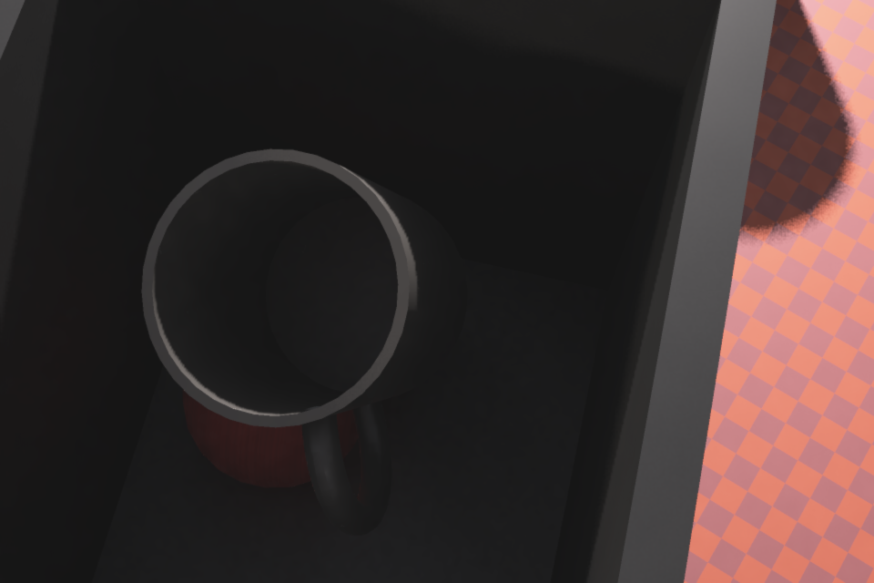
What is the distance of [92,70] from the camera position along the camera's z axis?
363mm

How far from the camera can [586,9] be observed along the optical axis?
13.16 inches

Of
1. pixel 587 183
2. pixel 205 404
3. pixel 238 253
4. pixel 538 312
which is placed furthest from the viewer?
pixel 538 312

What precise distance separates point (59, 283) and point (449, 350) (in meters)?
0.13

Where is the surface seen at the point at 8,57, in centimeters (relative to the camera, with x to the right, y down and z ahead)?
(-10.8, -5.9, 30.8)

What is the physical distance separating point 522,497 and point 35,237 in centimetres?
22.4

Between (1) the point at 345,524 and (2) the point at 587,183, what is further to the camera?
(2) the point at 587,183

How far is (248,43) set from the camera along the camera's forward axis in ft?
1.29

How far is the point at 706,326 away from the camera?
0.28m

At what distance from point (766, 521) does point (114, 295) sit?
266 mm

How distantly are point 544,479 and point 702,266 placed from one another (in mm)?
218

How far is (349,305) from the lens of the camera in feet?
1.37

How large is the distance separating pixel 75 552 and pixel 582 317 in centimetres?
22.1

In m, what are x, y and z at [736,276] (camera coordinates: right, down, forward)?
(0.128, -0.006, 0.521)

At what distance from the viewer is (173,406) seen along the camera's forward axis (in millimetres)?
496

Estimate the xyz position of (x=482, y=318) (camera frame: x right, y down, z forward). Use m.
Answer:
(0.019, 0.011, 0.511)

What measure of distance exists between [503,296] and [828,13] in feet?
0.69

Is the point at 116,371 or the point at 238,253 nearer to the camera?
the point at 238,253

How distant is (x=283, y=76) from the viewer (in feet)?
1.34

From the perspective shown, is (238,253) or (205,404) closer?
(205,404)

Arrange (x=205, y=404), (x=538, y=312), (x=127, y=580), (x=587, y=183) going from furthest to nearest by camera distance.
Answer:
(x=538, y=312), (x=127, y=580), (x=587, y=183), (x=205, y=404)

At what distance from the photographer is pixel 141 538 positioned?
477mm

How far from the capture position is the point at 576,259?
49.3 centimetres
